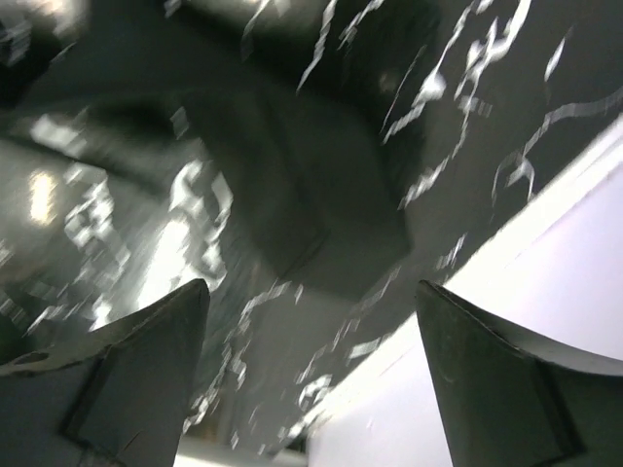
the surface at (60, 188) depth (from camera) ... 16.1 centimeters
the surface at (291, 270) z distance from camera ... 18.7 centimeters
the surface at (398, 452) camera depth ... 25.0 centimeters
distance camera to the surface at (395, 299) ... 19.7 centimeters
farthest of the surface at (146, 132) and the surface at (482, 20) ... the surface at (146, 132)
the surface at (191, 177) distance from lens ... 15.6 centimeters
